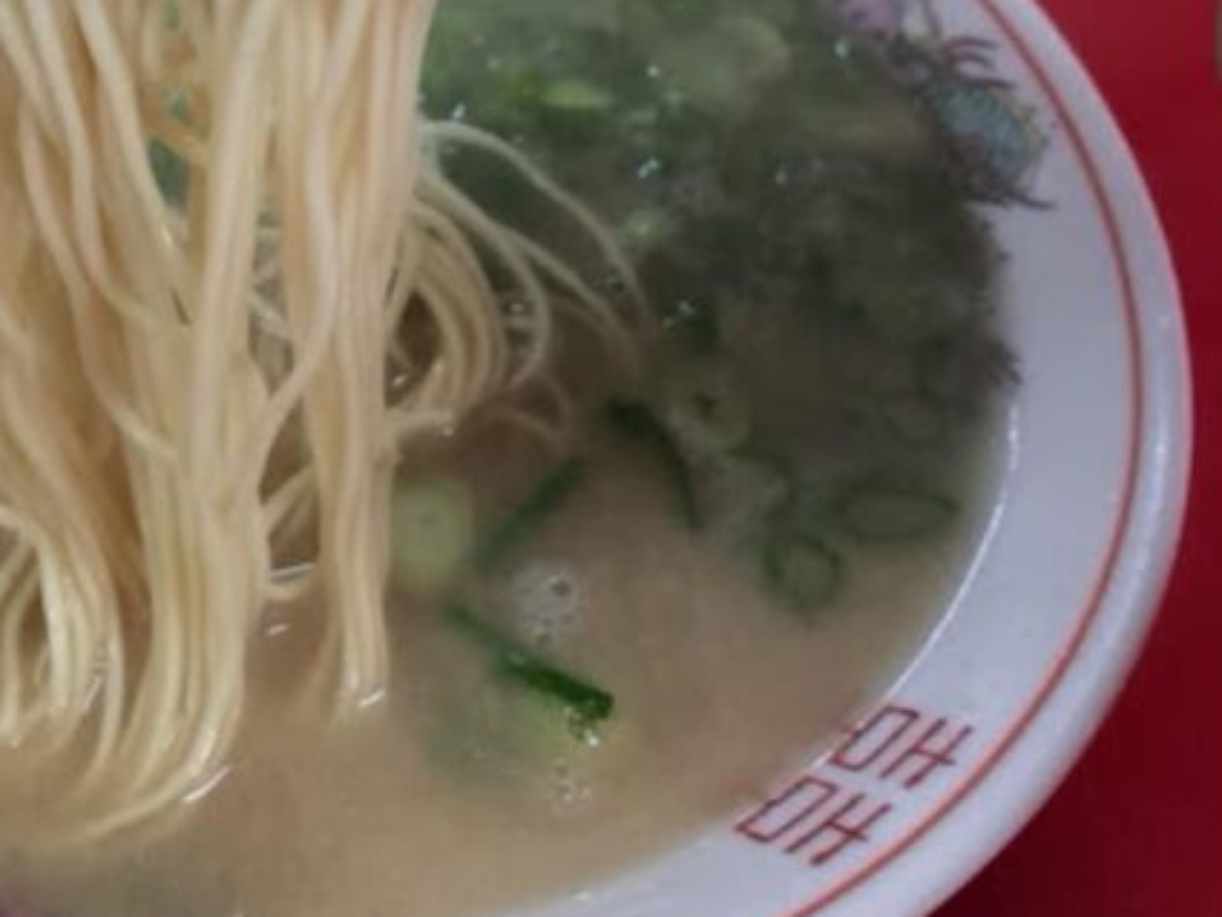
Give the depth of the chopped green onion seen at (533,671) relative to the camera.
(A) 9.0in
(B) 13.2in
B
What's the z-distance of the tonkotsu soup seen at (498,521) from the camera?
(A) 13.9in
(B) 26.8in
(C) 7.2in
A
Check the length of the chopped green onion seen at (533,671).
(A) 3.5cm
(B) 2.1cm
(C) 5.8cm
B
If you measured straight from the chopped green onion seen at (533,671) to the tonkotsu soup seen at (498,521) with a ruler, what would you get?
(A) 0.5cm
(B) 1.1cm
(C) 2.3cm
C
